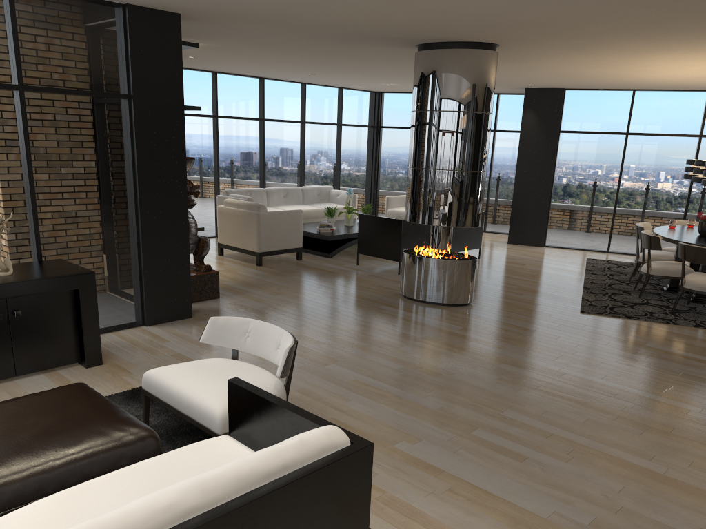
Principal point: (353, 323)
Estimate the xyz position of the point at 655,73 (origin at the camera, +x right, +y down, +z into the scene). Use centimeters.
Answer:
(393, -324, 791)

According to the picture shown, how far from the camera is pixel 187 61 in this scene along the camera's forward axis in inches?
346

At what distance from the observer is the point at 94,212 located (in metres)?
5.21

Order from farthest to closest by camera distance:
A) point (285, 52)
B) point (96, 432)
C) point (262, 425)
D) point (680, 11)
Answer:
point (285, 52)
point (680, 11)
point (96, 432)
point (262, 425)

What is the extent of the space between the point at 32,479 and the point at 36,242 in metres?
3.02

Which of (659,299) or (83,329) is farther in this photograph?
(659,299)

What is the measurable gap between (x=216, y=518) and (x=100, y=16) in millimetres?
4689

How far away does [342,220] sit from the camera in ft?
35.8

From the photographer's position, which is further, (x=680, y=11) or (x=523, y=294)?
(x=523, y=294)

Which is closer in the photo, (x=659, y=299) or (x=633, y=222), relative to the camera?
(x=659, y=299)

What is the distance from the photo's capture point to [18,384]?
4323 millimetres

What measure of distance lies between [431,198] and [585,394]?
115 inches

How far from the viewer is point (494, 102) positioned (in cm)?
1206

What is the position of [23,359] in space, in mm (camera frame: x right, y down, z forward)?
(-2372, 262, 4376)

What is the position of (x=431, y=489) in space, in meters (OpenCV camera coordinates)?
(0.41, 0.88, 3.23)

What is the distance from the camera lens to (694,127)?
390 inches

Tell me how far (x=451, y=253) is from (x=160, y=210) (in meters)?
3.15

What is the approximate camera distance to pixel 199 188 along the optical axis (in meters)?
6.33

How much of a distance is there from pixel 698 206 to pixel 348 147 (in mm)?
6586

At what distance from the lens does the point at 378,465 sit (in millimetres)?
3443

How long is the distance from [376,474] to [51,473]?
1.63m

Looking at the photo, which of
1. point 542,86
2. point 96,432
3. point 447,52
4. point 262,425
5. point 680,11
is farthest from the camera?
point 542,86

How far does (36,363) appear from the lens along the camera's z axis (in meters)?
4.45
